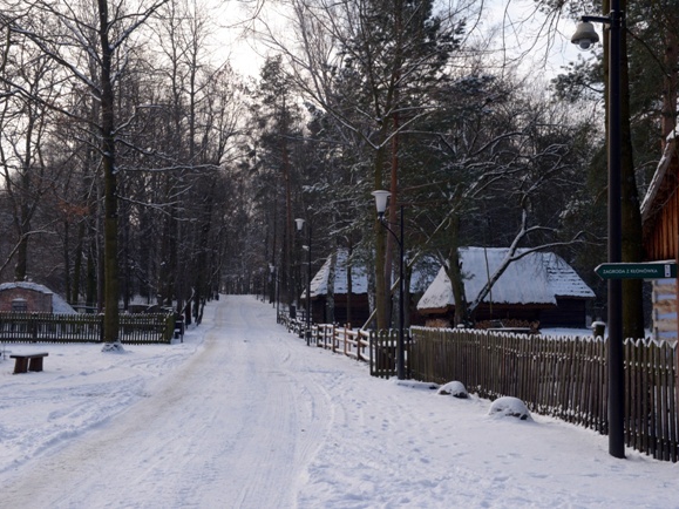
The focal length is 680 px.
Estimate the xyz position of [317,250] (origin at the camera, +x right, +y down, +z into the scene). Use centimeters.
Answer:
(-193, -36, 5899)

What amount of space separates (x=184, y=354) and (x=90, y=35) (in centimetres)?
1184

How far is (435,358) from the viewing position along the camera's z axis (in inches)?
656

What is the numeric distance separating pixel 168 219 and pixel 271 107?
12.4 metres

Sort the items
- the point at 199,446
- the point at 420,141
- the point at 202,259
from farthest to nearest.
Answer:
1. the point at 202,259
2. the point at 420,141
3. the point at 199,446

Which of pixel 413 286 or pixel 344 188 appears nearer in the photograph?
pixel 344 188

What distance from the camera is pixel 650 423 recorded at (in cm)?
838

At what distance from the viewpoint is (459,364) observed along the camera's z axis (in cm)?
1528

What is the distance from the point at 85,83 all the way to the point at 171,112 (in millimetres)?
5377

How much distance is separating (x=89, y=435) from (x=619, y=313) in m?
7.11

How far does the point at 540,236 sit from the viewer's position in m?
40.6

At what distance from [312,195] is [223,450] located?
3389cm

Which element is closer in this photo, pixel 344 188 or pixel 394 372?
pixel 394 372

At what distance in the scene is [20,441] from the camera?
8.58m

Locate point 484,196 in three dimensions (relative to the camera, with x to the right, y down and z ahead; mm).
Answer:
(6389, -2551, 29919)

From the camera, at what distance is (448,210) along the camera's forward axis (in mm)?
28974

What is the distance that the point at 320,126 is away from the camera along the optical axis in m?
27.3

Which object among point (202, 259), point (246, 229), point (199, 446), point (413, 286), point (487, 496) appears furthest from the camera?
point (246, 229)

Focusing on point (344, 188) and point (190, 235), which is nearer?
point (344, 188)

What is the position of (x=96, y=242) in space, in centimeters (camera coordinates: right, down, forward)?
(-1394, -71, 3900)

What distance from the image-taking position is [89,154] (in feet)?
119

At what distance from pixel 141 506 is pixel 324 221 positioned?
46.1m

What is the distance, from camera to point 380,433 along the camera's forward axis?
32.2 ft
